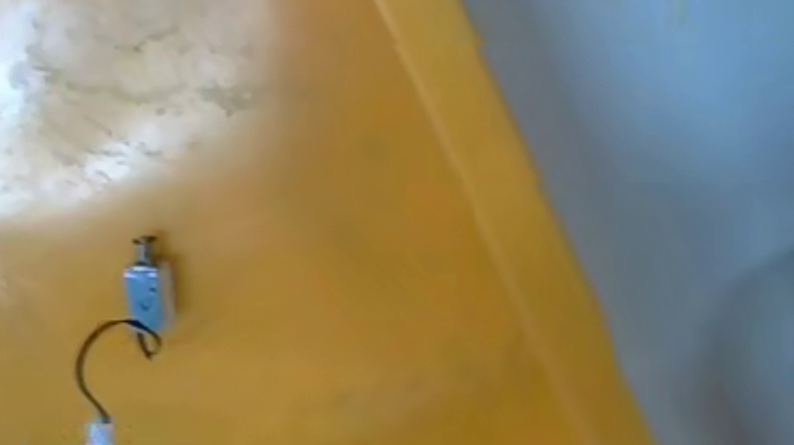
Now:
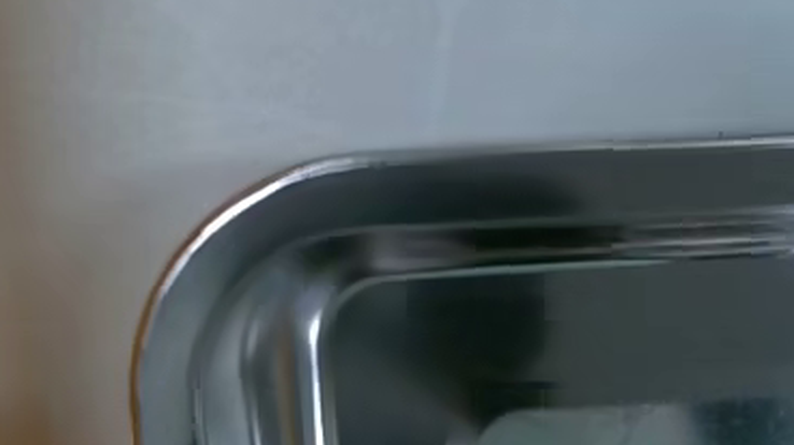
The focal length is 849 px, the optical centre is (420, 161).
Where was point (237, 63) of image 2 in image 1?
[761, 200]
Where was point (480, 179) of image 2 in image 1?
out of view
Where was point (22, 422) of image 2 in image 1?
out of view
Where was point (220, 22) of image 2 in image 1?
[744, 181]
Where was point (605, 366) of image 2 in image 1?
out of view
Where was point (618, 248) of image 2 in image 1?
out of view
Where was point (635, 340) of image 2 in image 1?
out of view
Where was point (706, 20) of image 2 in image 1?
out of view
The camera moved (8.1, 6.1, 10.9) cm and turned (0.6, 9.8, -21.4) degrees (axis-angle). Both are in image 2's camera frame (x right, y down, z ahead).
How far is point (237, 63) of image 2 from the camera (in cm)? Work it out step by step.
Same point in image 1: (761, 200)
Lens distortion: small
Without the rotation = (761, 200) rotated by (-0.6, -9.8, 21.4) degrees = (568, 297)
Shift in x = 568 - 237 = 331 px
Pixels from centre = 568 - 420 = 148 px
Depth = (focal length * move right - pixels from centre * move ahead) / shift = (849 * 8.1 - 148 * 10.9) / 331 = (6876.9 - 1613.2) / 331 = 5263.7 / 331 = 15.9 cm
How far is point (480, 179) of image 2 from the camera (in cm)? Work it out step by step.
Same point in image 1: out of view, so can't triangulate
Depth by eye ≈ 12.9 cm
